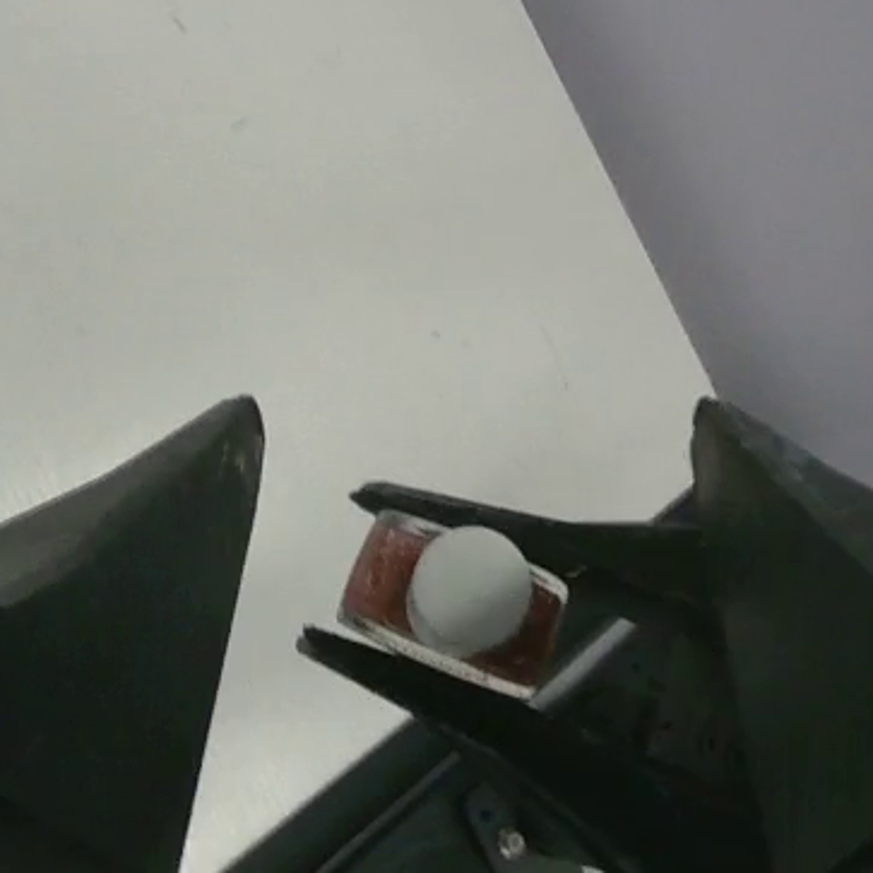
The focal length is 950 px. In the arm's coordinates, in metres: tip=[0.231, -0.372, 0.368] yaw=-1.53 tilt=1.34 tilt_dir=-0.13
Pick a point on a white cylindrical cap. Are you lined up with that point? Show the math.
White cylindrical cap: at (472, 585)
Spot straight below the gripper: (29, 602)
Error right in the picture: about 0.006 m
Error up in the picture: about -0.024 m
Picture right, in the arm's axes = (cos(yaw), sin(yaw)) = (cos(-1.53), sin(-1.53)) = (0.041, -0.999)
Picture up, in the arm's axes = (-sin(yaw), cos(yaw)) = (0.999, 0.041)
Move = error right * picture right + error up * picture up = 0.006 * (0.041, -0.999) + (-0.024) * (0.999, 0.041) = (-0.024, -0.007) m
Target = tip + move = (0.231, -0.372) + (-0.024, -0.007) = (0.207, -0.379) m
Length of the move = sqrt((-0.024)^2 + (-0.007)^2) = 0.025 m
Lined up (within 0.02 m)? 0.025 >= 0.02, so no
